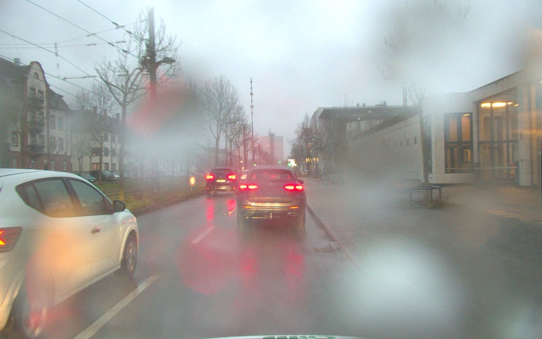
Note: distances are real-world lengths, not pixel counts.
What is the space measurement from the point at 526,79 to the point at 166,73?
1712 cm

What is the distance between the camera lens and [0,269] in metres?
3.32

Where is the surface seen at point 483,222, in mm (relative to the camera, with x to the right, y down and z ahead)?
(5098, 1297, 11162)

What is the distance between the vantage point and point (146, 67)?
1805cm

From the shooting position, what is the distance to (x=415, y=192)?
1757cm

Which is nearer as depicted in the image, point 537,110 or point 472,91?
point 537,110

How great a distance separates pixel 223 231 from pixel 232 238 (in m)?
0.29

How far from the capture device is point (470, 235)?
9.47 meters

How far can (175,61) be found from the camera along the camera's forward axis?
18.9 meters

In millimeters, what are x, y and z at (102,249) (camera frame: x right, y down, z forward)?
(-2001, 909, 5270)

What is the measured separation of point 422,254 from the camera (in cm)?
781

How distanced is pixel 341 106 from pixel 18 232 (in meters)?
41.3

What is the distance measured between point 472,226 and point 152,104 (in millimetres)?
15315

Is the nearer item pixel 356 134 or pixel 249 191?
pixel 249 191

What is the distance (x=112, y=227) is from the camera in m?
5.66

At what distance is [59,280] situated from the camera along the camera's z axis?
13.7 ft

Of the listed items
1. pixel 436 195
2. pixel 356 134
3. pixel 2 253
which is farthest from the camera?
pixel 356 134

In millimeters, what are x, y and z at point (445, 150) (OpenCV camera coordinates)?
(10604, -948, 28434)

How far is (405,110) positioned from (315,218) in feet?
121

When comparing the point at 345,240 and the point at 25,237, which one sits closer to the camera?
the point at 25,237

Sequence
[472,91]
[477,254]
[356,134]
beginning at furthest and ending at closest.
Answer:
[356,134] → [472,91] → [477,254]

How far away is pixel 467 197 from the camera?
61.1ft

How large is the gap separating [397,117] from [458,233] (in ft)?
132
